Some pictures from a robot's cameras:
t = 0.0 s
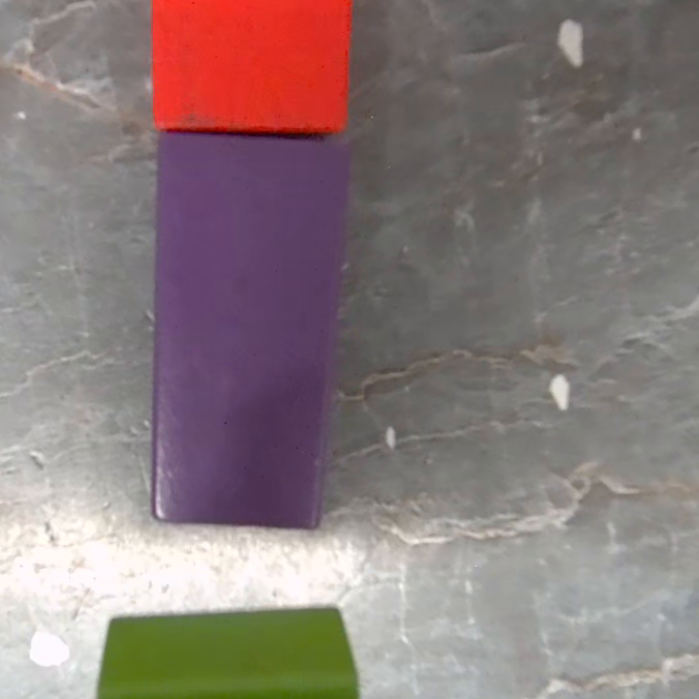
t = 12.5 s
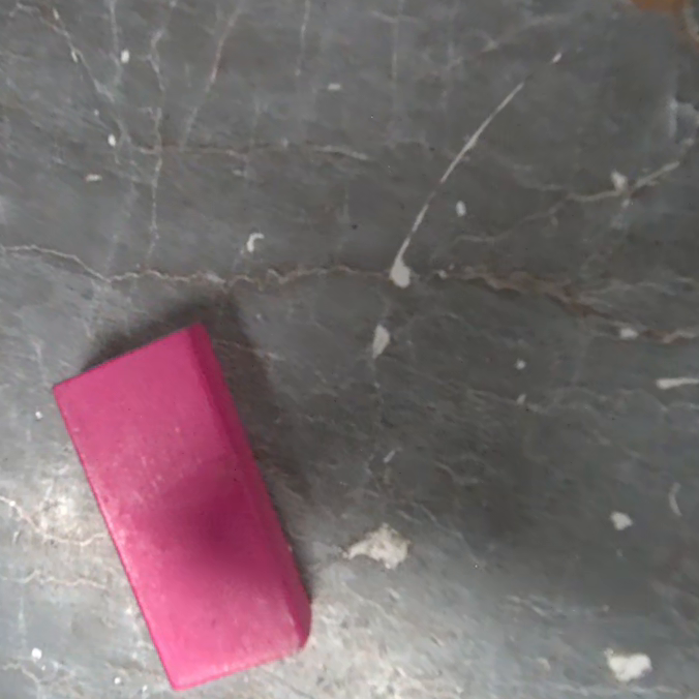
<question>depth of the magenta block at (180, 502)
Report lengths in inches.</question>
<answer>5.1</answer>
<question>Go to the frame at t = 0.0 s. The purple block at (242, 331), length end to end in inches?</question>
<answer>2.3</answer>
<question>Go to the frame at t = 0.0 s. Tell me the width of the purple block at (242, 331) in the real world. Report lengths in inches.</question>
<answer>1.2</answer>
